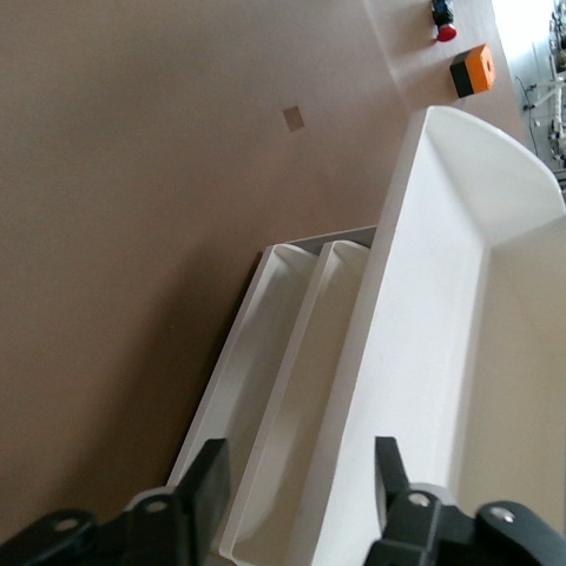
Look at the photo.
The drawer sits 33 centimetres from the camera.
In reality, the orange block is 9 centimetres wide.
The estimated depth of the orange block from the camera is 88 centimetres.
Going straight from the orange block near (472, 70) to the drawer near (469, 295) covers 72 centimetres.
